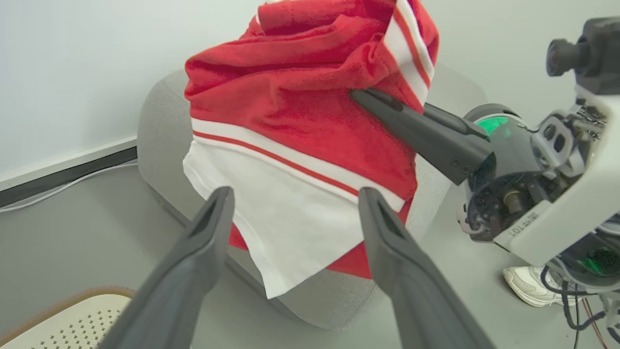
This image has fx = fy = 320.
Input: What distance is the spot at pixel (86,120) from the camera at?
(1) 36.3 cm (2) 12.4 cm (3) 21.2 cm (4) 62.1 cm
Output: 4
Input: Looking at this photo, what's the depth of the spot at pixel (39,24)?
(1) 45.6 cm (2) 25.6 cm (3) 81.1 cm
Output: 1
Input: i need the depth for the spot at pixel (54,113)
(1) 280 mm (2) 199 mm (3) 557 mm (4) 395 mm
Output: 3
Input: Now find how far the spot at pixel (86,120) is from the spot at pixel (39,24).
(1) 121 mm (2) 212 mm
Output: 2
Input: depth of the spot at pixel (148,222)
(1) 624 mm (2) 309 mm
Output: 1
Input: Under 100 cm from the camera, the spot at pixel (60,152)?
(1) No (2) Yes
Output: 2
